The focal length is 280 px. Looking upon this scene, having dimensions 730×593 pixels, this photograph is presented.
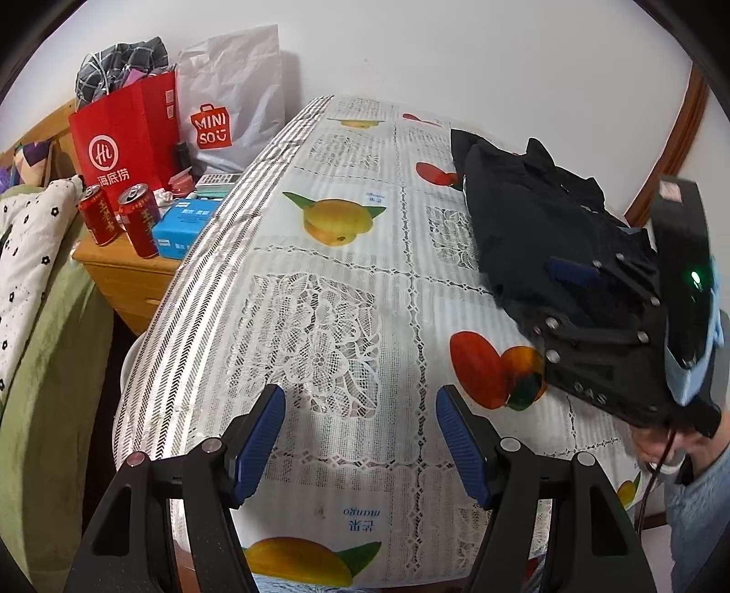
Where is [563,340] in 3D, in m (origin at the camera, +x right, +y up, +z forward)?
(0.114, -0.014, 0.131)

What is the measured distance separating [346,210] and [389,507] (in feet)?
0.661

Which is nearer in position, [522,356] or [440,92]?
[522,356]

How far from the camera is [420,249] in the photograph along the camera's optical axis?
19.9 centimetres

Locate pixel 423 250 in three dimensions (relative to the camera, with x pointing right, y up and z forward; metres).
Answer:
(0.044, 0.048, 0.199)

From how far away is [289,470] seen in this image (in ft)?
0.348

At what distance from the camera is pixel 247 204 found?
0.661 ft

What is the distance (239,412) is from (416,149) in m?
0.350

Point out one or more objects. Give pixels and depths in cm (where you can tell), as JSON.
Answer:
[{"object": "fruit-print tablecloth", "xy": [347, 292], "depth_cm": 16.5}, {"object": "blue box", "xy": [183, 228], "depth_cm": 32.6}, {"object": "red bag", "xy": [128, 137]}, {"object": "folded black garment", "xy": [539, 219]}, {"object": "white Miniso bag", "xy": [228, 114], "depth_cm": 38.3}, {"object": "wooden side table", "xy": [123, 274], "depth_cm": 38.5}]

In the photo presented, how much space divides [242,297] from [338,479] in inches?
4.28

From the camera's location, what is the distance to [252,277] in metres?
0.160

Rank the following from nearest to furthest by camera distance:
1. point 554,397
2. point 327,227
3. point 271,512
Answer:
point 271,512, point 554,397, point 327,227

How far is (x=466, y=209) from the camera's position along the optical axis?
247 mm

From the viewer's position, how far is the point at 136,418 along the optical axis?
10.0 cm

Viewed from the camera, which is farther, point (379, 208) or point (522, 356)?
point (379, 208)

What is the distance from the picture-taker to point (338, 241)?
189 mm

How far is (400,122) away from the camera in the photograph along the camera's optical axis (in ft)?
1.248

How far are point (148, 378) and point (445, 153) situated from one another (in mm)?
402
